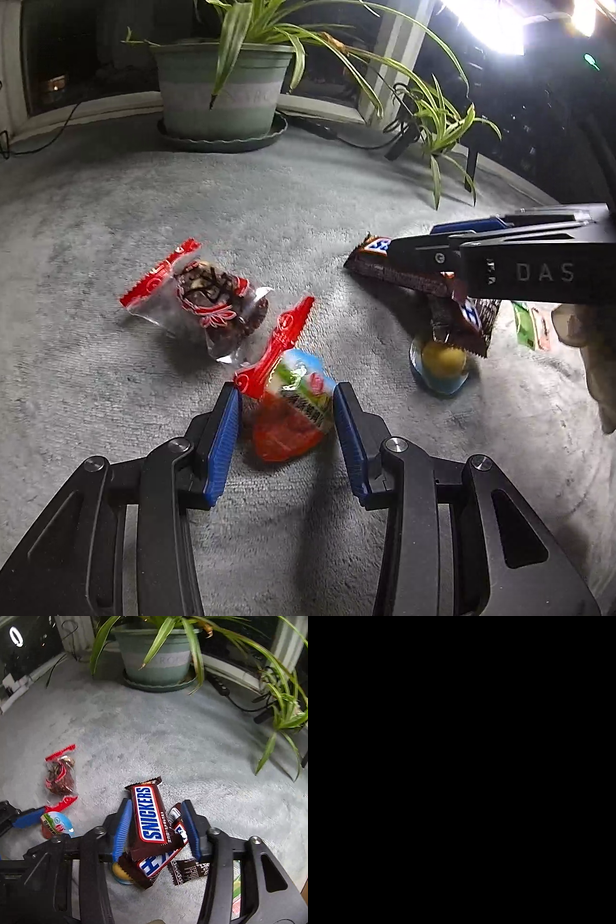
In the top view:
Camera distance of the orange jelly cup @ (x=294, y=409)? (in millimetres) 109 millimetres
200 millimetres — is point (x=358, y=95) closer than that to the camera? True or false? False
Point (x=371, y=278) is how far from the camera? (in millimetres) 185 millimetres
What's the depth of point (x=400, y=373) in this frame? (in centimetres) 14.9 centimetres
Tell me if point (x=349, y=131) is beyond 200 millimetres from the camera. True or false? True
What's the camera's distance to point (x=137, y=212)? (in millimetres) 180 millimetres
